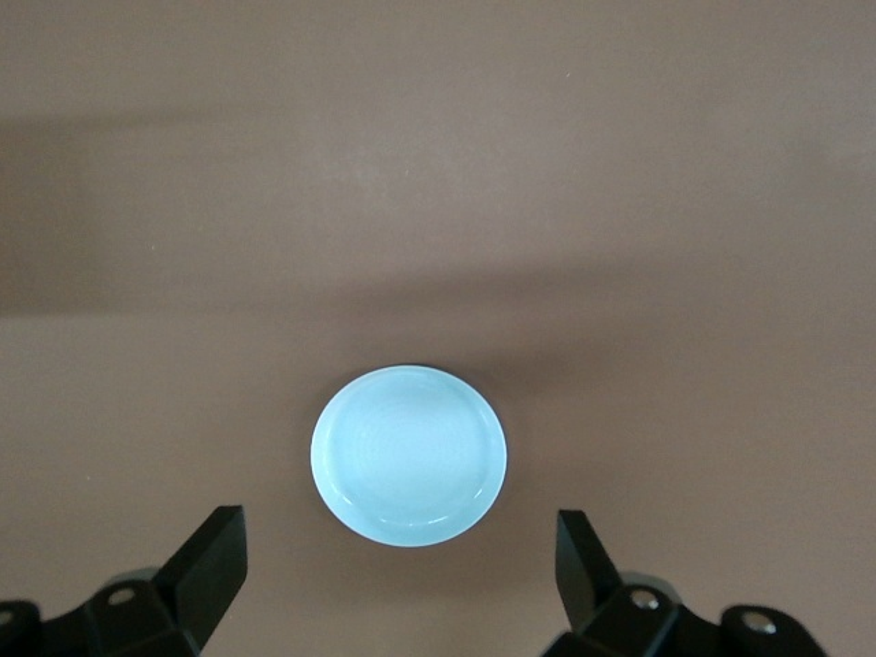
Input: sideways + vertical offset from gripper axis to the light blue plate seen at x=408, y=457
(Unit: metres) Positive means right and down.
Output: (-0.018, 0.104)
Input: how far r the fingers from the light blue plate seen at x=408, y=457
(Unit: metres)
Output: 0.356
